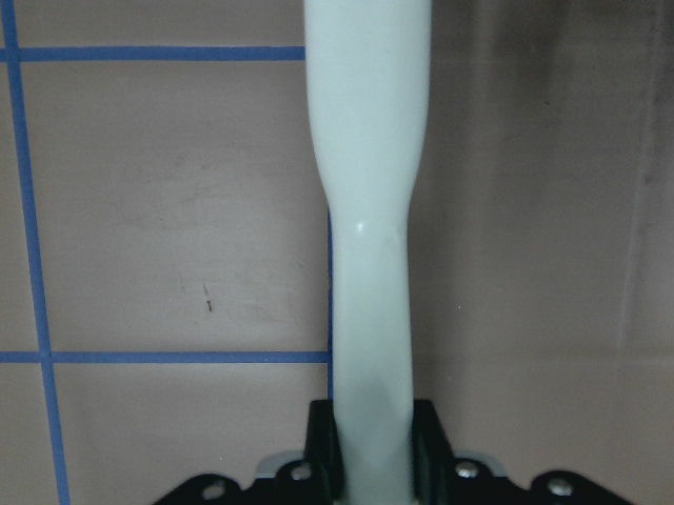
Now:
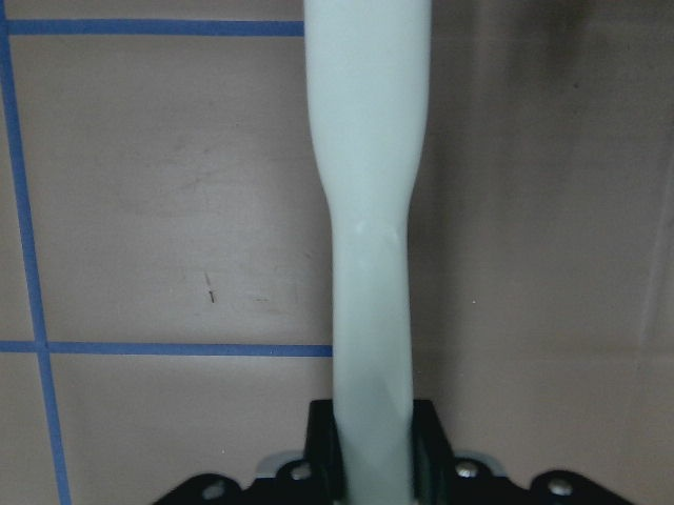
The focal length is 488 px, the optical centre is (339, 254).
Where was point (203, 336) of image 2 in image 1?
[201, 344]
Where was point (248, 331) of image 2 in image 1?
[244, 339]
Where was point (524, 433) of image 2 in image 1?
[512, 435]
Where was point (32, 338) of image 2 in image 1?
[36, 348]
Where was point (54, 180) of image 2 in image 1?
[60, 196]
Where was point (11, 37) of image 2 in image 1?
[22, 63]
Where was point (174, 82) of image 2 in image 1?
[174, 104]
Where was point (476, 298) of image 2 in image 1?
[461, 303]
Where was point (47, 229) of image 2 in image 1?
[53, 243]
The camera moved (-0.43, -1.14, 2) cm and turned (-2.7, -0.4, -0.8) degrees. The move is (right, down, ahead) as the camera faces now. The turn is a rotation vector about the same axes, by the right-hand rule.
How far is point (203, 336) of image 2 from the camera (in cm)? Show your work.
In image 1: (201, 344)
Lens distortion: small
Without the rotation = (201, 344) rotated by (2.7, 0.4, 0.8) degrees = (205, 318)
Disparity in y = 318 − 336 = -18 px
Pixels from centre = 318 − 254 = 64 px
Depth = (focal length × move down − pixels from centre × move ahead) ÷ disparity = (488 × (-1.14) − 64 × 2) ÷ (-18) = (-556.32 − 128) ÷ (-18) = -684.32 ÷ (-18) = 38.0 cm
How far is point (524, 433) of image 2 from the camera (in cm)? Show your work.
In image 1: (512, 435)
Lens distortion: small
Without the rotation = (512, 435) rotated by (2.7, 0.4, 0.8) degrees = (511, 412)
Disparity in y = 412 − 433 = -21 px
Pixels from centre = 412 − 254 = 158 px
Depth = (focal length × move down − pixels from centre × move ahead) ÷ disparity = (488 × (-1.14) − 158 × 2) ÷ (-21) = (-556.32 − 316) ÷ (-21) = -872.32 ÷ (-21) = 41.5 cm
